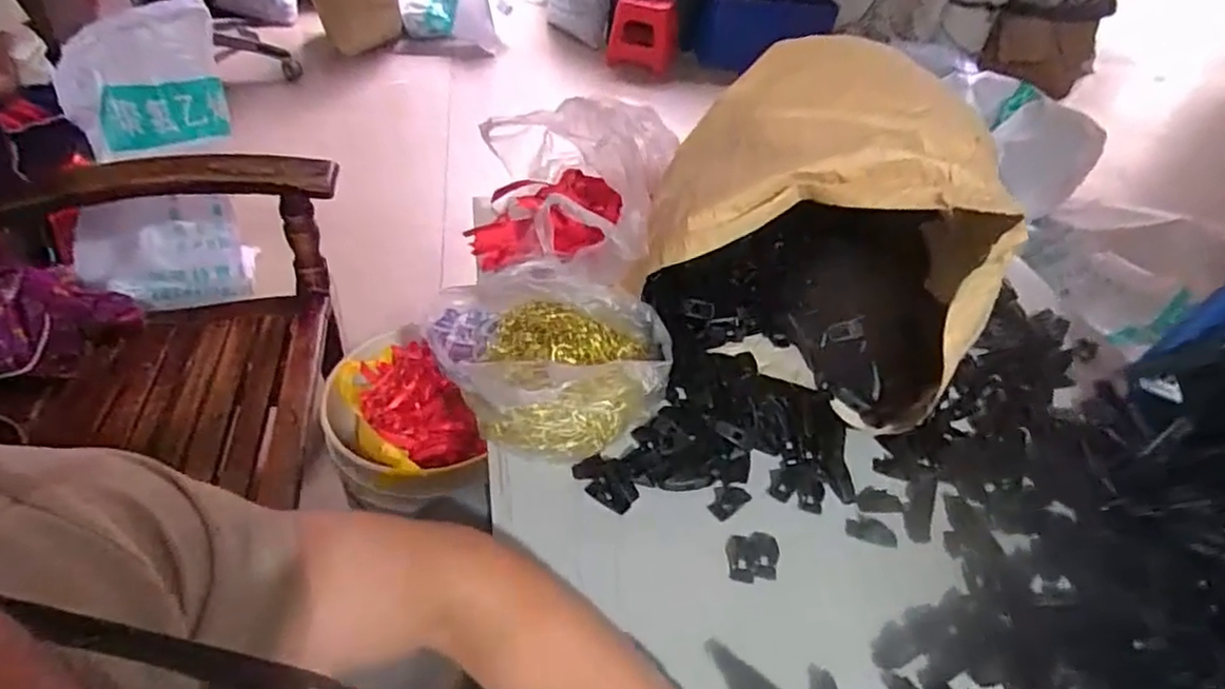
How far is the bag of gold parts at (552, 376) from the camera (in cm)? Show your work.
Edge pixels: (426, 342), (671, 342)
Real size ≈ 24.3 cm
Size in the image = 671 - 426 = 245 px
Focal length ≈ 670 px
Distance from the camera = focal length × real size / size in the image = 670 × 24.3 / 245 = 66.5 cm
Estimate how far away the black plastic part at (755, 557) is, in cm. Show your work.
Edge pixels: (725, 552), (779, 552)
Real size ≈ 4.7 cm
Size in the image = 779 - 725 = 54 px
Distance from the camera = focal length × real size / size in the image = 670 × 4.7 / 54 = 58.3 cm
